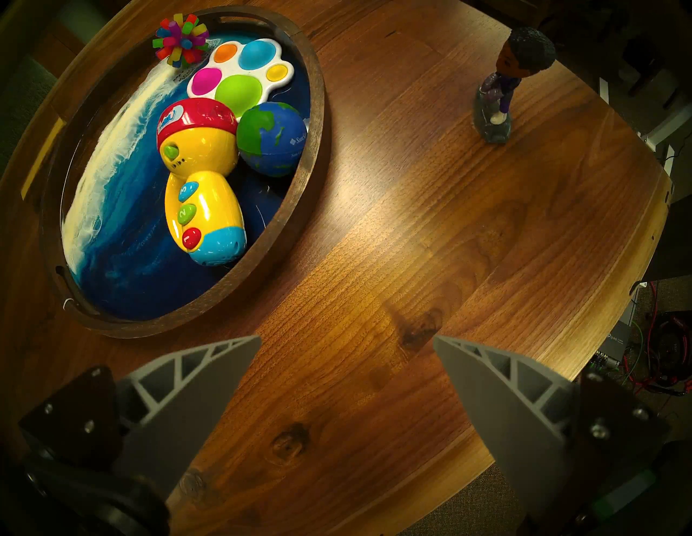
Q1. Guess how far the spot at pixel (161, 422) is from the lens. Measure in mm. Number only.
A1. 58

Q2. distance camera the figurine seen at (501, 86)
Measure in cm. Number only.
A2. 20.8

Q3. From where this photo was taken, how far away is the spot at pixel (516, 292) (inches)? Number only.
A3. 9.2

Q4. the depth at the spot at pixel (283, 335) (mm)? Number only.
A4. 254

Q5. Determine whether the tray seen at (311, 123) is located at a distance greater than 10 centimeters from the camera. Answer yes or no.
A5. yes

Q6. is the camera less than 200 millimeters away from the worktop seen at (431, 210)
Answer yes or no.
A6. no

